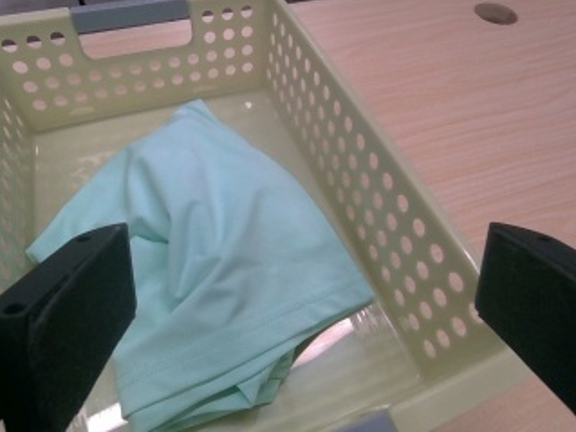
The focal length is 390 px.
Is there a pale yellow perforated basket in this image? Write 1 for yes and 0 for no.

1

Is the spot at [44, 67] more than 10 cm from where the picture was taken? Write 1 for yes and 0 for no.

1

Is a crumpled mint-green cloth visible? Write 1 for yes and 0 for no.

1

